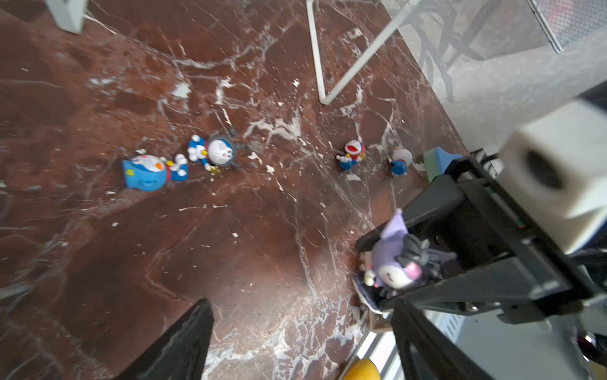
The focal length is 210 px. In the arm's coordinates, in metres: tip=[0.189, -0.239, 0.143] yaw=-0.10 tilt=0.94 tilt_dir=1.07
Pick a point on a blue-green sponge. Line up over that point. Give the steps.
Blue-green sponge: at (437, 159)
Spot straight below the gripper: (234, 294)
Error right in the picture: about 0.345 m
Error up in the picture: about 0.206 m
Picture right, in the arm's axes = (cos(yaw), sin(yaw)) = (cos(-0.10), sin(-0.10)) = (0.995, -0.100)
Picture up, in the arm's axes = (-sin(yaw), cos(yaw)) = (0.100, 0.995)
Move = error right * picture right + error up * picture up = 0.345 * (0.995, -0.100) + 0.206 * (0.100, 0.995) = (0.364, 0.170) m
New position = tip + move = (0.189, -0.239) + (0.364, 0.170) = (0.553, -0.069) m
Length of the move = sqrt(0.364^2 + 0.170^2) = 0.402 m
Lined up to begin with (within 0.02 m)? 0.402 >= 0.02, so no
